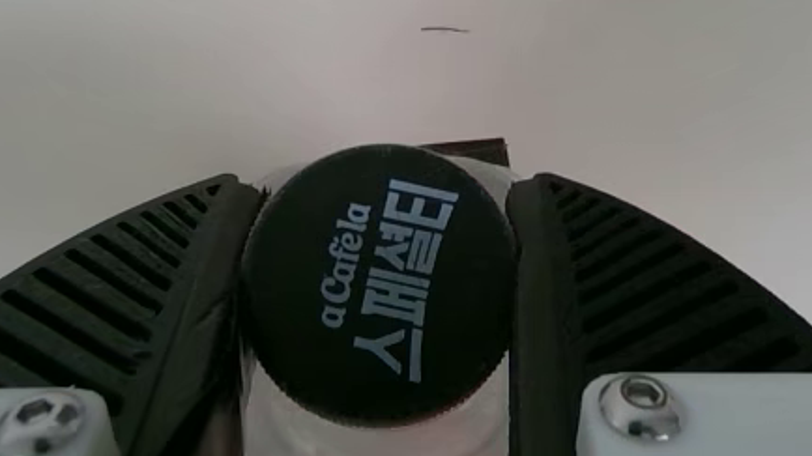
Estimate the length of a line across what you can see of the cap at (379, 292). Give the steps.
Physical size ≈ 3.8 cm
Opposite edges: (379, 148), (379, 423)
Apparent size = 423 - 148 = 275 px
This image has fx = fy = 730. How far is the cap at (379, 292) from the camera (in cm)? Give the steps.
Depth = focal length * physical size / apparent size = 730 * 3.8 / 275 = 10.1 cm
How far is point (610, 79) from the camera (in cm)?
36.3
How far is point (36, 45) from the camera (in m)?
0.33
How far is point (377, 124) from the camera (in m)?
0.34
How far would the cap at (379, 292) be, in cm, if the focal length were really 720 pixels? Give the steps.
Depth = focal length * physical size / apparent size = 720 * 3.8 / 275 = 9.9 cm
